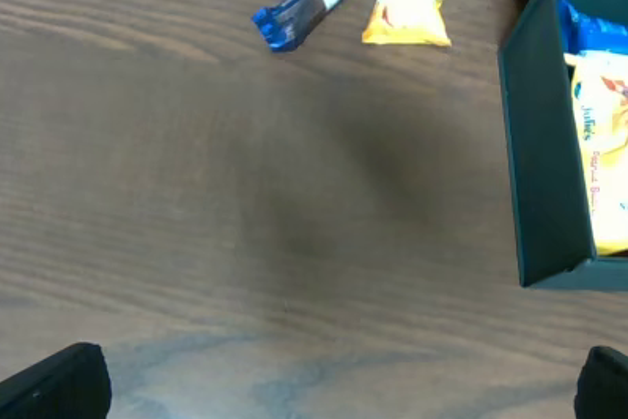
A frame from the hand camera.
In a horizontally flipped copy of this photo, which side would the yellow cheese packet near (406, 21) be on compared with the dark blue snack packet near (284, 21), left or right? left
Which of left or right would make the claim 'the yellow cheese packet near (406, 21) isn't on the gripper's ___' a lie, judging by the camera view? right
